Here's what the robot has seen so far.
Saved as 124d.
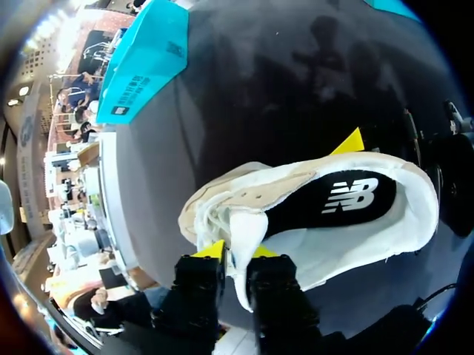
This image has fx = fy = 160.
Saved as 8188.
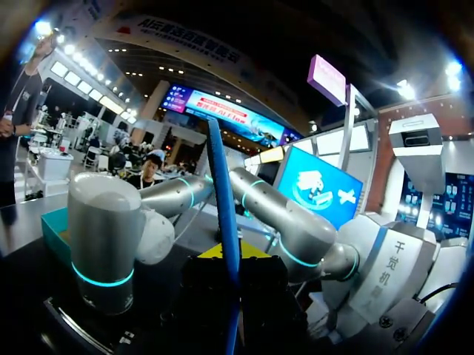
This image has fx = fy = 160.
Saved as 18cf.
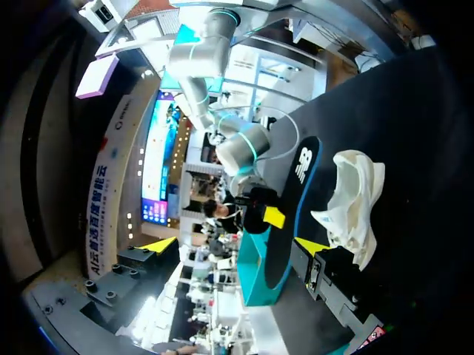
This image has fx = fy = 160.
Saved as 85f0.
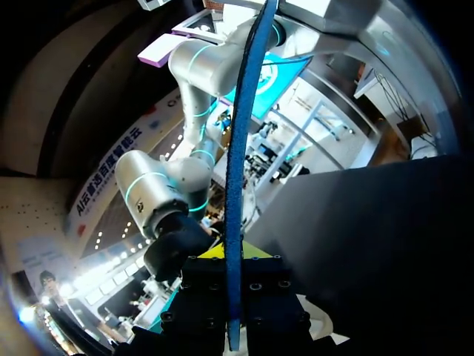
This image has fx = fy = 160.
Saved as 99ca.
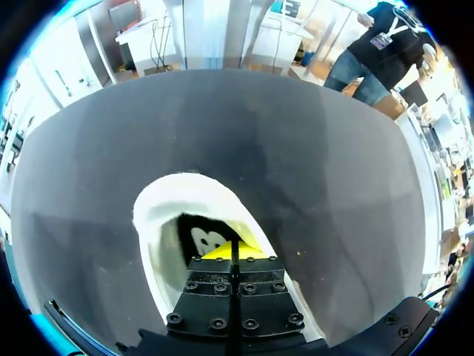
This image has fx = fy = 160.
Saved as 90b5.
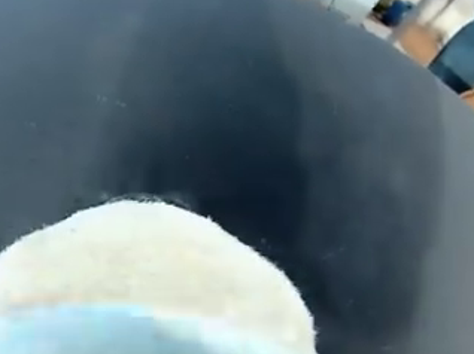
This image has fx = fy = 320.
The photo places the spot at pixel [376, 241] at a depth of 18.1 cm.
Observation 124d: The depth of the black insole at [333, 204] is 12.7 cm.
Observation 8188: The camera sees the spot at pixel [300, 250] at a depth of 29.2 cm.
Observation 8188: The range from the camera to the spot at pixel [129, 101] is 513.3 cm.
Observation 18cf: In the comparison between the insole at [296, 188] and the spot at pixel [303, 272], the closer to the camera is the spot at pixel [303, 272].
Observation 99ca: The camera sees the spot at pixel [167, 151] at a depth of 18.9 cm.
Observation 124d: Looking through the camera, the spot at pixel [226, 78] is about 21.4 cm away.
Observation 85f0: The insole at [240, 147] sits 6.3 cm from the camera.
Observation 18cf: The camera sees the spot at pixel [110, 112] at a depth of 388.2 cm.
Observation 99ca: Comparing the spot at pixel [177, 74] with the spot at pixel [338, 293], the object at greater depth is the spot at pixel [177, 74].
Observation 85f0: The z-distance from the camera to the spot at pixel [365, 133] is 137.0 cm.
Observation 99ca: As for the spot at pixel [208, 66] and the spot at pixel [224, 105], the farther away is the spot at pixel [208, 66].
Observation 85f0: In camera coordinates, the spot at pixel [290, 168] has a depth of 318.1 cm.
